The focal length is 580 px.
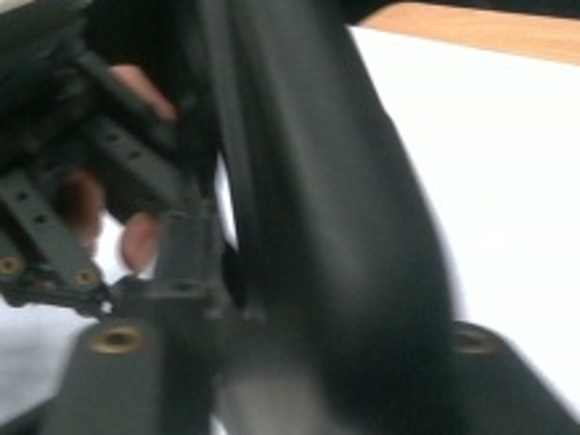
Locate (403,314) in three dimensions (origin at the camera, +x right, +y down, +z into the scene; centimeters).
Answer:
(1.0, 0.9, 5.4)

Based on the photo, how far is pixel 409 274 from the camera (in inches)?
2.16

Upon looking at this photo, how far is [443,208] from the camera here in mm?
380

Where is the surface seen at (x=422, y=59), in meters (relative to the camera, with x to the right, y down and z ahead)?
(0.115, -0.140, 0.535)

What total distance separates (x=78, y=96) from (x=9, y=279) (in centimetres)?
7.2

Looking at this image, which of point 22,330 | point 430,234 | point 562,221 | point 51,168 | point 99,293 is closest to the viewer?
point 430,234

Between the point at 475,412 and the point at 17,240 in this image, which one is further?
the point at 17,240

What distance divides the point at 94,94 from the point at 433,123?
0.310m

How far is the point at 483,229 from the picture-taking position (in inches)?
14.01

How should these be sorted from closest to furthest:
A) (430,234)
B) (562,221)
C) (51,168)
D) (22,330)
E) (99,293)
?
(430,234), (99,293), (51,168), (562,221), (22,330)

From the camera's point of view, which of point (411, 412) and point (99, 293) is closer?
point (411, 412)

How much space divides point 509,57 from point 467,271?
24.1 centimetres

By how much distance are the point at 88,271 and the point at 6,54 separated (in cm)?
7.2

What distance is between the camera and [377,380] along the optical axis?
5.5 centimetres

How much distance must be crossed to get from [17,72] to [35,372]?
0.253 metres

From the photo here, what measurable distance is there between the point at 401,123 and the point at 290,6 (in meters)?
0.411

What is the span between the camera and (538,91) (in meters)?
0.448

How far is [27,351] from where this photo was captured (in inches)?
14.86

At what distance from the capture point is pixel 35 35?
0.170 m

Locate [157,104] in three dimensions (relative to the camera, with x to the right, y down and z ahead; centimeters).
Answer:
(-4.8, -4.1, 20.4)

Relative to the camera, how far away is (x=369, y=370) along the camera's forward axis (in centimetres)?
5.5

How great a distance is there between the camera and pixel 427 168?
1.357 ft

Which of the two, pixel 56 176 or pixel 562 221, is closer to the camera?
pixel 56 176
